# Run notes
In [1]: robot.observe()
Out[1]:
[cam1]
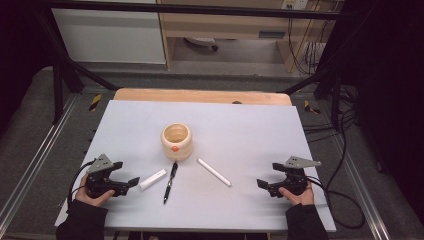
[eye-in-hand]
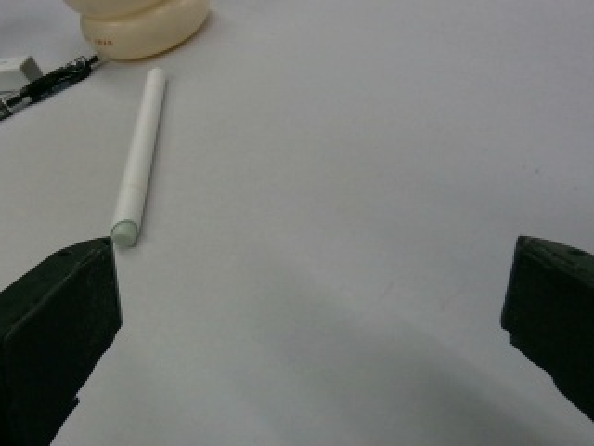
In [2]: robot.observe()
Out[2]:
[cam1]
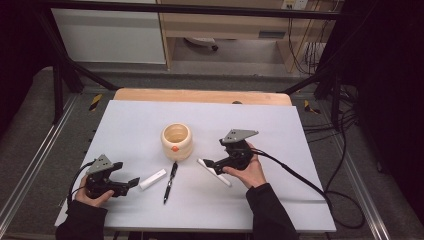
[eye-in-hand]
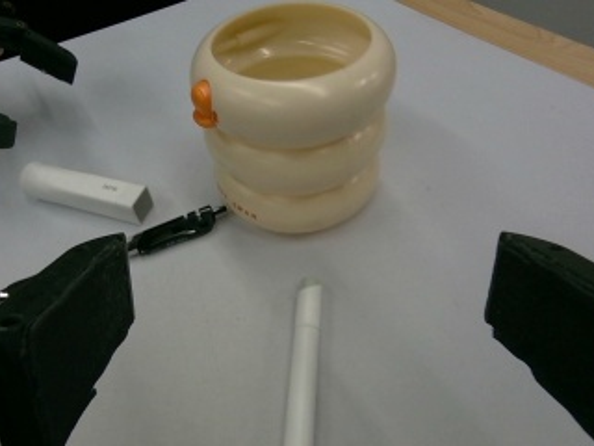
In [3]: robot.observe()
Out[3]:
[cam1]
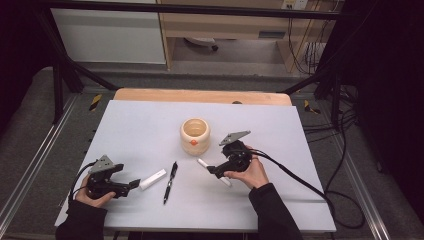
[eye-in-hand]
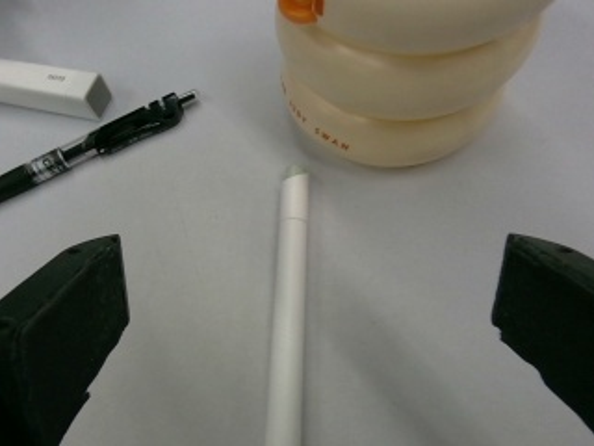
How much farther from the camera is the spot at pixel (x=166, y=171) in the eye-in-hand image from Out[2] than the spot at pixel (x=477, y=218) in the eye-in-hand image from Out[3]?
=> 10.2 cm
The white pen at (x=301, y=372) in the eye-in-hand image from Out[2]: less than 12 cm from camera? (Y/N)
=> N
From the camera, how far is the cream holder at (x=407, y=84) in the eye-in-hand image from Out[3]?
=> 13.8 cm
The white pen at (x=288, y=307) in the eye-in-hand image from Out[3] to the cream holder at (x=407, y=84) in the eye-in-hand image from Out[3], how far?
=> 9.4 cm
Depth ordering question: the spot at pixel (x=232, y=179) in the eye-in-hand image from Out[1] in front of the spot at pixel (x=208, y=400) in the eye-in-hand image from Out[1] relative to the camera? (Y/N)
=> N
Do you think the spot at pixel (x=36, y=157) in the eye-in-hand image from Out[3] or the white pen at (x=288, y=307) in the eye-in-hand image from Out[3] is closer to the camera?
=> the white pen at (x=288, y=307) in the eye-in-hand image from Out[3]
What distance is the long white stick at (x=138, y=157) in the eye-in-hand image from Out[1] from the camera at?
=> 21.1 cm
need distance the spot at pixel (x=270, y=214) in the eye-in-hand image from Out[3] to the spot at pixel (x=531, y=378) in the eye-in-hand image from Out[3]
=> 12.0 cm
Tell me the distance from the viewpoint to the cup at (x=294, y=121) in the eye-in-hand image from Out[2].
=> 17.7 cm
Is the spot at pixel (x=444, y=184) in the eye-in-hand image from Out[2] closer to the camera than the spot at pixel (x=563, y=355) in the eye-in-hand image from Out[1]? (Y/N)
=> N
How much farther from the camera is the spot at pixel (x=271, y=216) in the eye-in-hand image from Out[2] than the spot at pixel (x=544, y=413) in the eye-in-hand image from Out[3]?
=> 7.7 cm
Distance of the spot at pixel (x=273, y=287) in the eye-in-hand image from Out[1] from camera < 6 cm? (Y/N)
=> N
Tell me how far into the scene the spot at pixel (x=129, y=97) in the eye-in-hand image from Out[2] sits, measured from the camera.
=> 34.4 cm
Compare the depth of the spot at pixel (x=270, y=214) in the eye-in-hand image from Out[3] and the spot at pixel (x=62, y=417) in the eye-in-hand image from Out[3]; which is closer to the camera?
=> the spot at pixel (x=62, y=417) in the eye-in-hand image from Out[3]
